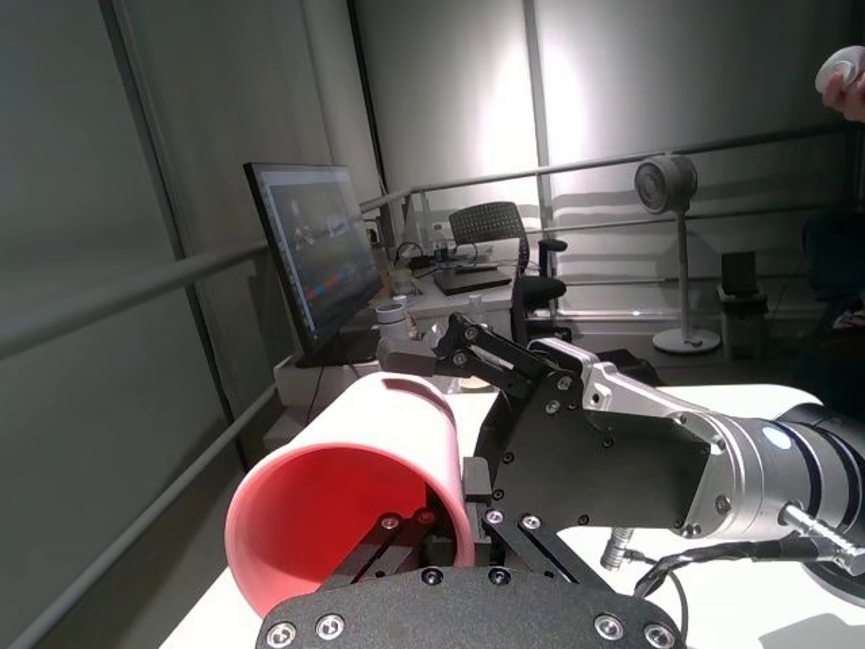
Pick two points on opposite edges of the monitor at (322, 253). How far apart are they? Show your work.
Real size: about 36.5 cm
Opposite edges: (294, 165), (345, 324)
Size in the image = sqrt((345 - 294)^2 + (324 - 165)^2) = 167 px
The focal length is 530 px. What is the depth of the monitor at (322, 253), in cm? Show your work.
Distance = focal length * real size / size in the image = 530 * 36.5 / 167 = 115.8 cm
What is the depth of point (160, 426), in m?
1.17
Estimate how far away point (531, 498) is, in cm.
21.9
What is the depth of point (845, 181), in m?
2.88
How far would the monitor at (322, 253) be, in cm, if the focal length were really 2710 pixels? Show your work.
Distance = focal length * real size / size in the image = 2710 * 36.5 / 167 = 592.3 cm
